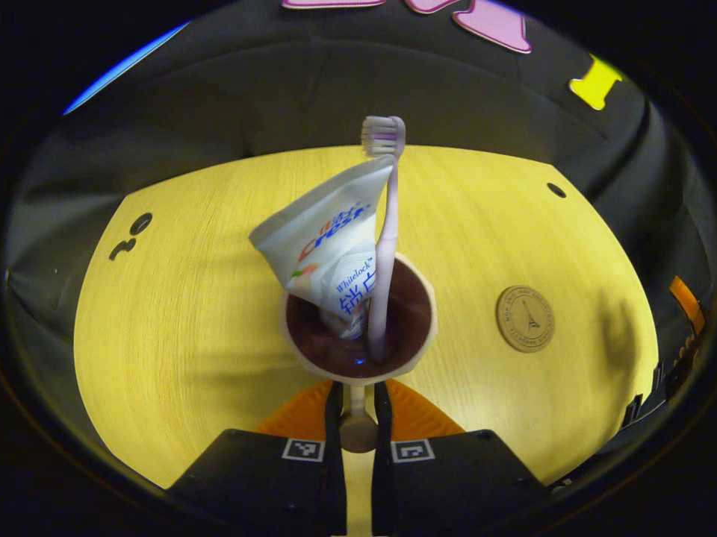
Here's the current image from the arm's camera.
Could you estimate how far the spot at pixel (x=474, y=366) is from the camera?
20.2 cm
Please report the distance between the lens and the spot at pixel (x=236, y=341).
20.6 cm
Give the depth of the spot at pixel (x=434, y=166) relative to the camera.
37.0 cm
